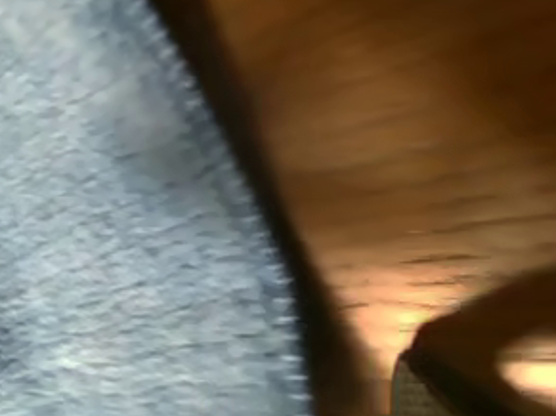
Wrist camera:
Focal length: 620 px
How far from the surface at column 524, row 363 is the surface at column 106, row 174?
1: 20 cm 2: 14 cm 3: 7 cm 4: 10 cm
3
what is distance between the surface at column 268, row 409 and the surface at column 264, row 16
1: 5 cm 2: 10 cm 3: 3 cm 4: 7 cm
4
Does the surface at column 407, row 235 lie farther from the camera than the surface at column 268, row 409?
1: Yes 2: No
2
Range to the surface at column 106, row 174?
1: 11 cm 2: 5 cm 3: 52 cm 4: 24 cm
1
Give me the direct distance from the surface at column 551, row 250 to the surface at column 407, row 235.
1: 6 cm 2: 2 cm 3: 4 cm 4: 3 cm
2
What's the camera depth reading for the surface at column 551, row 250?
1: 15 cm 2: 5 cm 3: 8 cm 4: 26 cm
3
